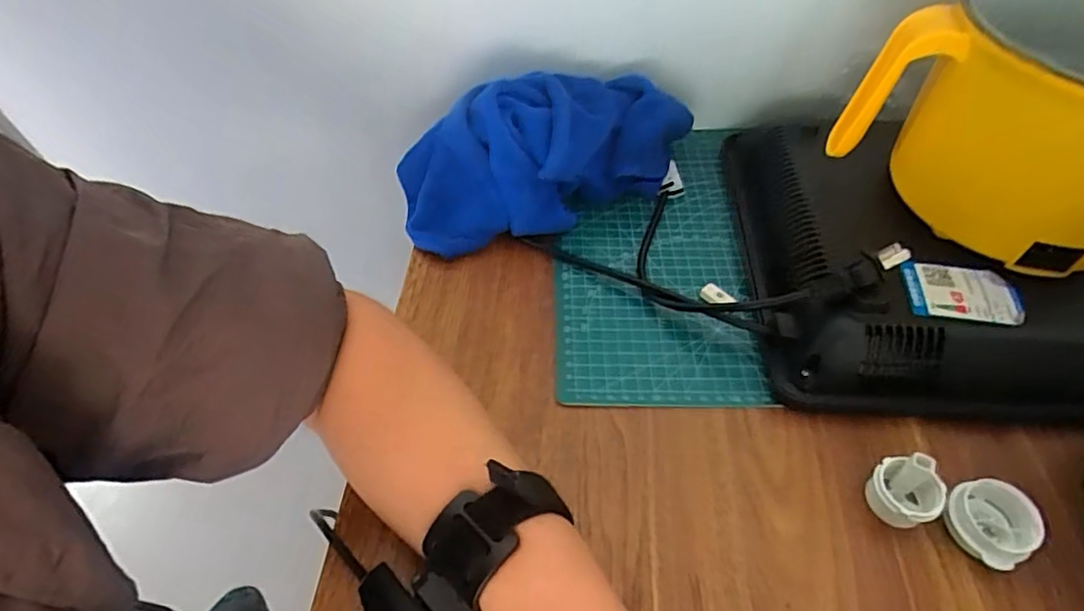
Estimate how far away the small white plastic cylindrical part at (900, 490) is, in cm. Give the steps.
Endpoints: (863, 492), (947, 492)
Physical span: about 4.6 cm
Span in pixels = 947 - 863 = 84 px
Focal length: about 590 px
Depth = focal length * physical span / span in pixels = 590 * 4.6 / 84 = 32.3 cm
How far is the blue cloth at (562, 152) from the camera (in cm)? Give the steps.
Endpoints: (399, 184), (692, 117)
Physical span: about 23.7 cm
Span in pixels = sqrt((692 - 399)^2 + (184 - 117)^2) = 301 px
Depth = focal length * physical span / span in pixels = 590 * 23.7 / 301 = 46.5 cm
